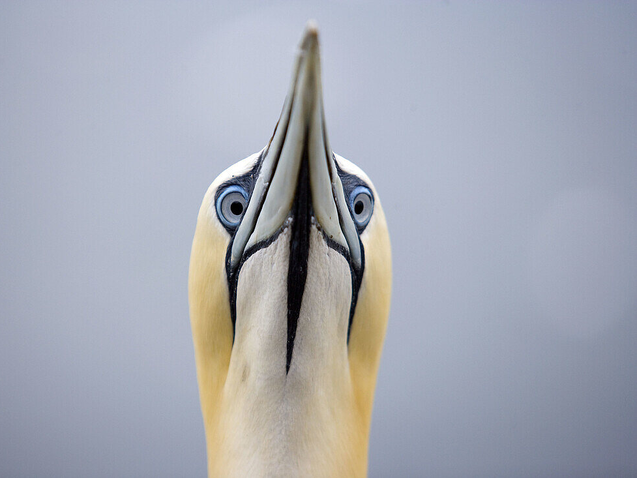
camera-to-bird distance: 20.3 cm
